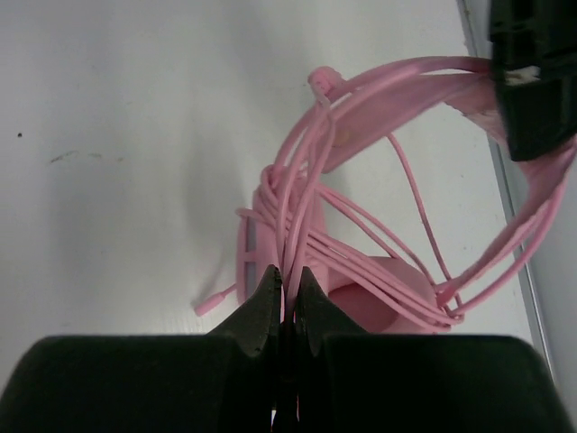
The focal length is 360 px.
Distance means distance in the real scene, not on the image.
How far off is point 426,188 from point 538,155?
0.31 m

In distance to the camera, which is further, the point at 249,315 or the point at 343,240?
the point at 343,240

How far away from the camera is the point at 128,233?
1.107 feet

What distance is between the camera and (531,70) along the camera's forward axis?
0.14m

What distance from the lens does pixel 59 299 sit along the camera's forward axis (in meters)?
0.31

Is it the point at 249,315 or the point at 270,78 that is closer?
the point at 249,315

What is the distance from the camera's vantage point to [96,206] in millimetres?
331

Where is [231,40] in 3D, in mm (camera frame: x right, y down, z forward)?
(-71, -207, 408)

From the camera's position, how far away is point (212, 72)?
1.292ft

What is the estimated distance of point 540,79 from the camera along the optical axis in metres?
0.14

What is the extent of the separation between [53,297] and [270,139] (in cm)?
26.4

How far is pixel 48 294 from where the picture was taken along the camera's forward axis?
30.6 cm

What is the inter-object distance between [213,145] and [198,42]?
11.9 cm

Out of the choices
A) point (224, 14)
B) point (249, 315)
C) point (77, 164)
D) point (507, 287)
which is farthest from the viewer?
point (507, 287)

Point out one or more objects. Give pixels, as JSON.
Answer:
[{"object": "headphones", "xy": [379, 289]}, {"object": "thin pink cable", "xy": [297, 199]}]

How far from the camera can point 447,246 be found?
0.49m

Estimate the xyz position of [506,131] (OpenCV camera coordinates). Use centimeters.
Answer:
(10.6, -4.4, 17.5)
